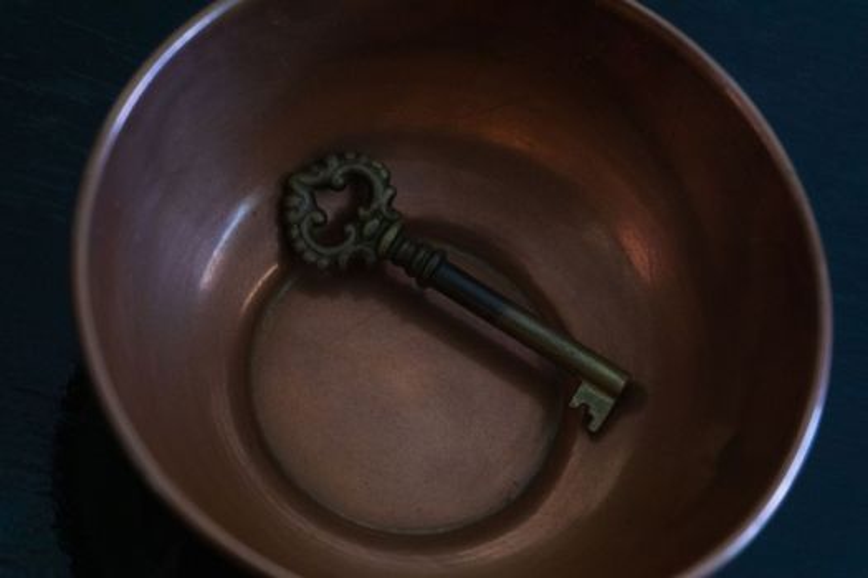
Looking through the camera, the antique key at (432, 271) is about 31.7 centimeters away.
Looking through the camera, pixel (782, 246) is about 29.4 centimeters away.
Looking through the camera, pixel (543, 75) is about 32.4 centimeters away.
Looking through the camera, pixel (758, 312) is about 30.0 centimeters away.
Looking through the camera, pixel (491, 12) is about 31.5 centimeters away.
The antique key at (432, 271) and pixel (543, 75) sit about 4.2 centimeters from each other.
